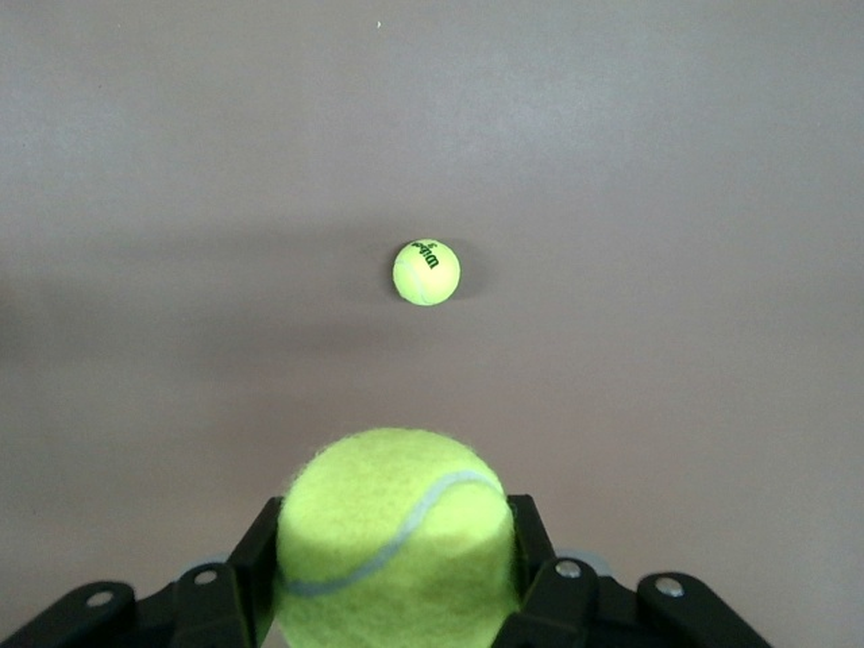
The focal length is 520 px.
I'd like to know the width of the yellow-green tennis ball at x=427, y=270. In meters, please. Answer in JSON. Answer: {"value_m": 0.067}
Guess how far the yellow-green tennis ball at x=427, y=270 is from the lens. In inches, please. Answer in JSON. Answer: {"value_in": 20.1}
